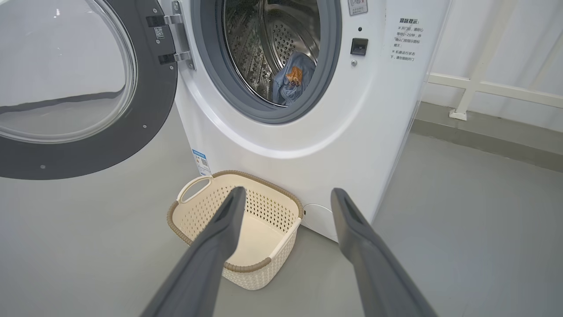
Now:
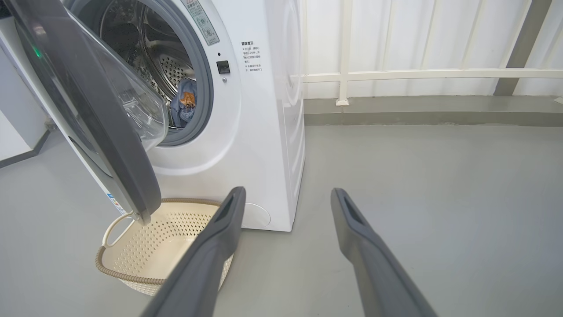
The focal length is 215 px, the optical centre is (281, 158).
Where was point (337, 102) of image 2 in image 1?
[451, 113]
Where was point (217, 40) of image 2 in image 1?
[364, 11]
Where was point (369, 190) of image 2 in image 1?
[470, 236]
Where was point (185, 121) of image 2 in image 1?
[284, 99]
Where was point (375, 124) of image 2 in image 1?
[493, 153]
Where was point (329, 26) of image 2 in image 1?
[473, 18]
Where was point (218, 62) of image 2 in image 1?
[354, 39]
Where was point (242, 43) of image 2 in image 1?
[400, 19]
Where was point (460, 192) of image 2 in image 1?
out of view
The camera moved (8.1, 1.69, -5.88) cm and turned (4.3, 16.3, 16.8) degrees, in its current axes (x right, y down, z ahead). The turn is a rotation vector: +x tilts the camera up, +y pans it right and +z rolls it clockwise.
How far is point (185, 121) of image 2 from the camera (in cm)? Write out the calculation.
In image 1: (284, 99)
Lens distortion: small
Without the rotation = (284, 99) rotated by (-4.3, -16.3, -16.8) degrees = (207, 124)
Disparity in x = 207 - 185 = 22 px
Pixels from centre = 207 - 281 = -74 px
Depth = (focal length * move right - pixels from centre * move ahead) / disparity = (215 * 8.1 - (-74) * (-5.88)) / 22 = (1741.5 - 435.12) / 22 = 1306.38 / 22 = 59.4 cm
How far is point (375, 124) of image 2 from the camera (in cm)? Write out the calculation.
In image 1: (493, 153)
Lens distortion: too large to triangulate
Depth ~ 117.9 cm
